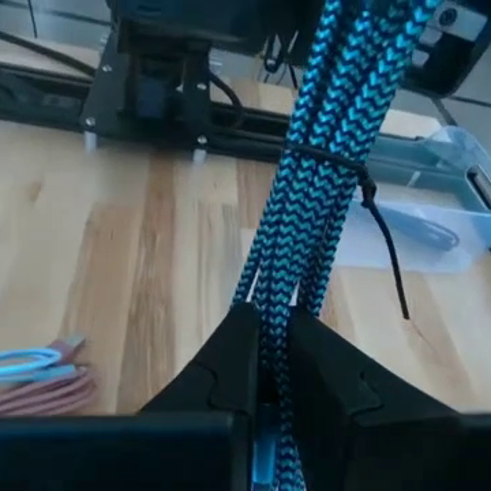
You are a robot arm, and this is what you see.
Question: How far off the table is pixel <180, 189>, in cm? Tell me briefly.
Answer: It's 0.0 cm up.

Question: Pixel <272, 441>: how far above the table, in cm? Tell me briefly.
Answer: Its height is 17.6 cm.

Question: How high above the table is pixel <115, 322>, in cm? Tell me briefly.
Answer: It's 0.0 cm up.

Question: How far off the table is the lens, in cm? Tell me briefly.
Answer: The camera is at 27.0 cm.

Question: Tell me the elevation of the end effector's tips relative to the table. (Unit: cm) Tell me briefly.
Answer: The drop is 18.2 cm.

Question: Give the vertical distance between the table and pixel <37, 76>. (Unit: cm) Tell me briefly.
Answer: It's 2.1 cm up.

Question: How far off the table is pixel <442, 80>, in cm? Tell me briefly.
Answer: Its height is 20.5 cm.

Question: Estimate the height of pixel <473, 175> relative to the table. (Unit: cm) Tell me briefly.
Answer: It's 5.2 cm up.

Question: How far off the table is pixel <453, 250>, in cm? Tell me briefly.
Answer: Its height is 3.0 cm.

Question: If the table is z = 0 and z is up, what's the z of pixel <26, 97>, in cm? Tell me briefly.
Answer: It's 2.4 cm up.

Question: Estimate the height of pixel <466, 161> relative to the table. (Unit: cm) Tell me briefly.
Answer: It's 5.5 cm up.

